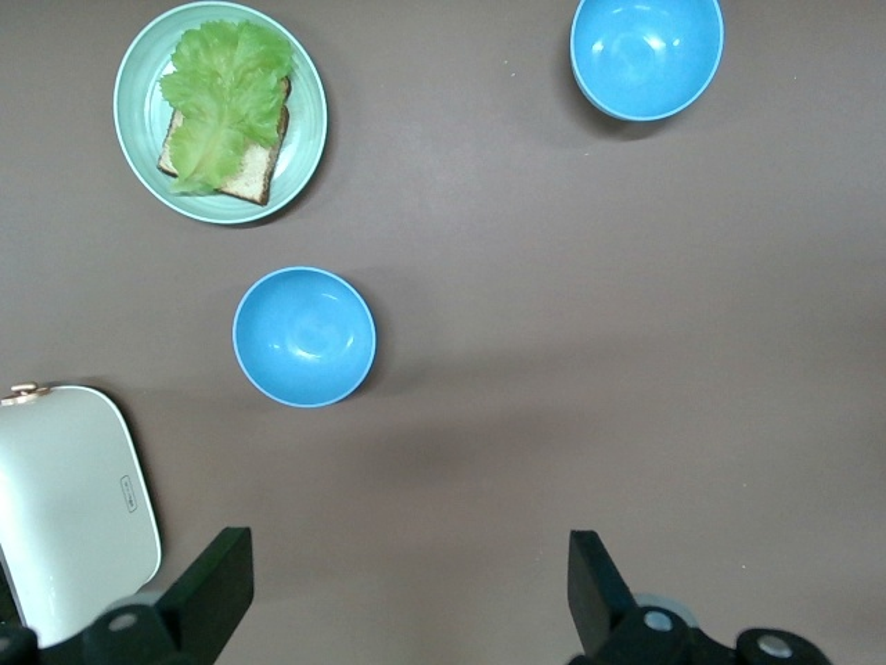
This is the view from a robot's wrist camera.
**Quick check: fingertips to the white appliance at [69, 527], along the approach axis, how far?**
28.5 cm

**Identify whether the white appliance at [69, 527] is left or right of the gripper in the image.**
left

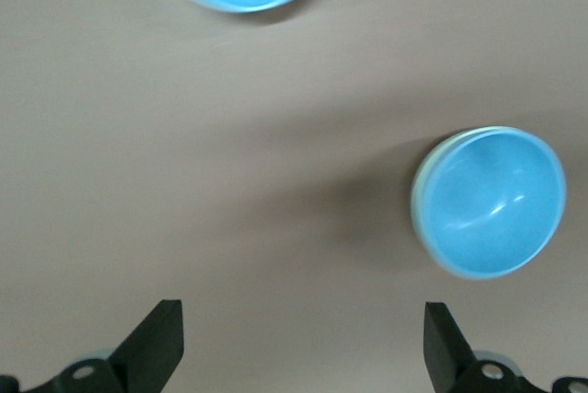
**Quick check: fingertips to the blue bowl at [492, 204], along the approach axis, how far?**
25.7 cm

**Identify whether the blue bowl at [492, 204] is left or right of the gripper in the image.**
right

